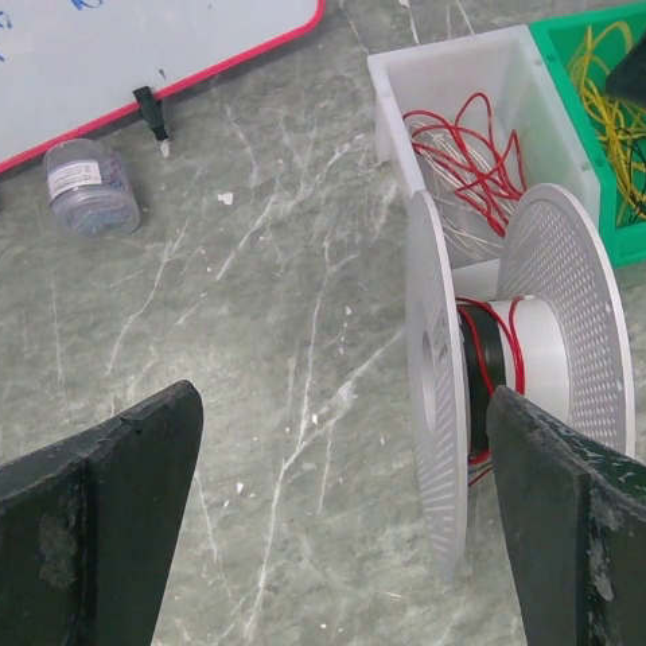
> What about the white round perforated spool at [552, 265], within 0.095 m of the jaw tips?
no
